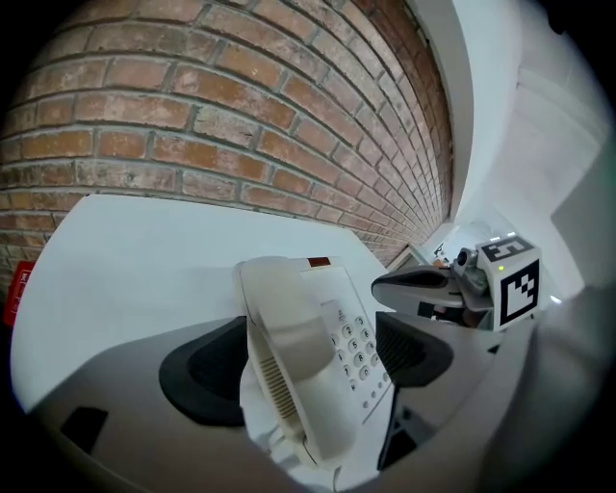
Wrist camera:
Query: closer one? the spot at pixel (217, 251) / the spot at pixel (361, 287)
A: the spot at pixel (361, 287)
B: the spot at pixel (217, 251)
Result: B
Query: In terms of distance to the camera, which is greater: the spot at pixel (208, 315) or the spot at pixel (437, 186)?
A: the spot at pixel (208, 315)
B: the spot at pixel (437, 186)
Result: B
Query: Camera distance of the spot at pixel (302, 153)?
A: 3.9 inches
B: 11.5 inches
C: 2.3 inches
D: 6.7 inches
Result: B
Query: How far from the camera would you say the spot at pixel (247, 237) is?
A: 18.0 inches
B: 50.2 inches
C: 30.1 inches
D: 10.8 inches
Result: D
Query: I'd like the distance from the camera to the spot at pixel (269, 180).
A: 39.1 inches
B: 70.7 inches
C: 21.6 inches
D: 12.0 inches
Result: D
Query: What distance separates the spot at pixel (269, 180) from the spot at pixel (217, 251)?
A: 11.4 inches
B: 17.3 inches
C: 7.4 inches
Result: C
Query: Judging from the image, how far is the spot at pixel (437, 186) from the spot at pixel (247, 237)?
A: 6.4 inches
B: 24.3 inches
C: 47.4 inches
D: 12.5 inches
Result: C
